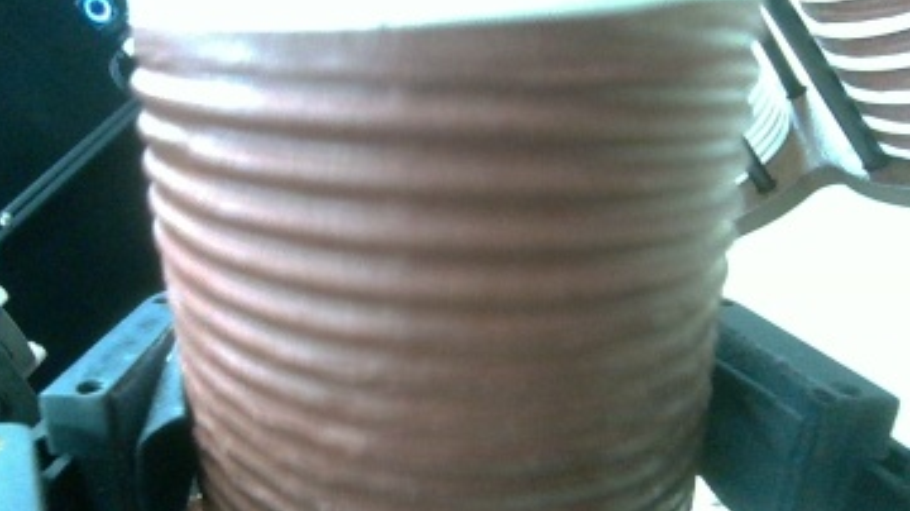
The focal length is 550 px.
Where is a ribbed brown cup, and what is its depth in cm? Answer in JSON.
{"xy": [443, 190], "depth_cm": 4.9}
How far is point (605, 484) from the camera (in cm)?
6.1
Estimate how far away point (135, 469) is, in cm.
6.6
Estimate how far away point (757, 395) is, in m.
0.069
